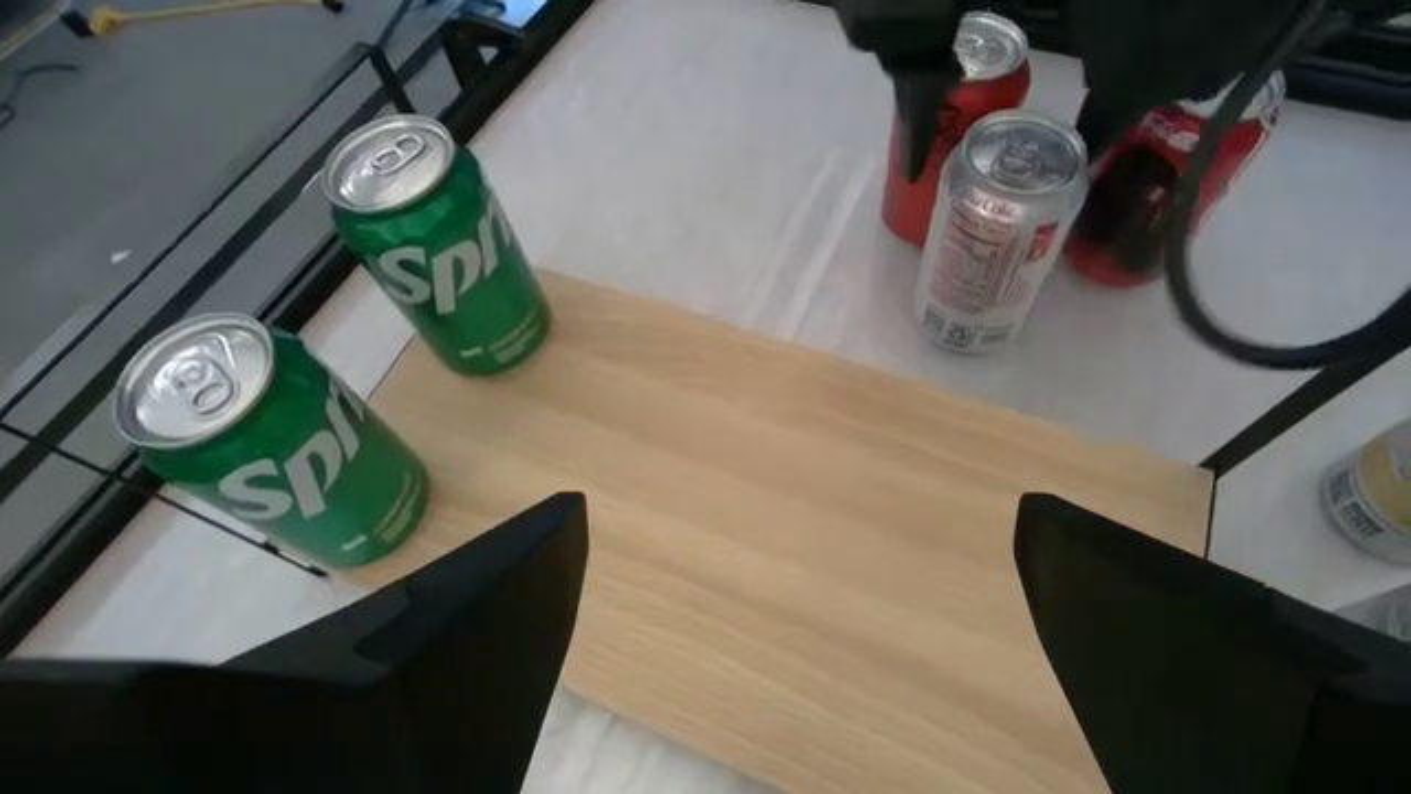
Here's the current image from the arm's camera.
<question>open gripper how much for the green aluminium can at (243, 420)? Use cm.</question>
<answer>Around 6.4cm across.</answer>
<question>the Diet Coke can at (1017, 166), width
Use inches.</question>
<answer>Around 2.4in across.</answer>
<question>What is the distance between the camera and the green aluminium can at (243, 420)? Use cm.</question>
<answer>The green aluminium can at (243, 420) sits about 23.8cm away.</answer>
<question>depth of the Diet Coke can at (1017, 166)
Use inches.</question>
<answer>About 13.0in.</answer>
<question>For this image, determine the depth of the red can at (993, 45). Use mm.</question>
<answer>The depth is 365mm.</answer>
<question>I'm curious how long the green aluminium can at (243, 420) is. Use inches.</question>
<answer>I make the green aluminium can at (243, 420) about 5.1in.</answer>
